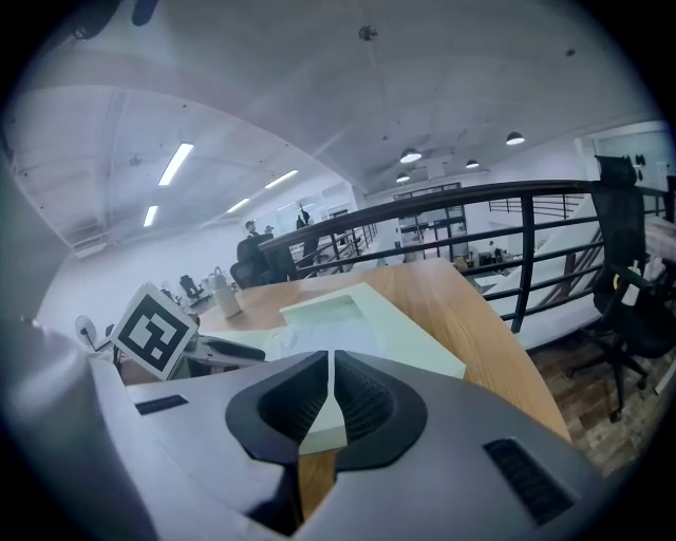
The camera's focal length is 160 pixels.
<question>how far away is point column 400, row 188 from the camera in this shot
Use a full sentence.</question>
<answer>Point column 400, row 188 lies at roughly 206.8 inches from the camera.</answer>
<question>Depth check: which is nearer the camera, point column 299, row 398 or point column 274, row 293? Use a full sentence.</question>
<answer>Measured from the camera, the closer of point column 299, row 398 and point column 274, row 293 is point column 299, row 398.</answer>
<question>Point column 269, row 321 is less than 10 inches from camera, true?</question>
<answer>Nope</answer>
<question>Estimate the distance from the camera to point column 397, row 135. Use a full sentence.</question>
<answer>From where the picture was taken, point column 397, row 135 is about 128.6 inches away.</answer>
<question>How far is point column 360, row 147 from where the picture was taken? Use a full sentence.</question>
<answer>The camera is separated from point column 360, row 147 by 141.4 inches.</answer>
<question>Does the gap between the lens and point column 455, row 344 exceed 4 inches?</question>
<answer>Yep</answer>
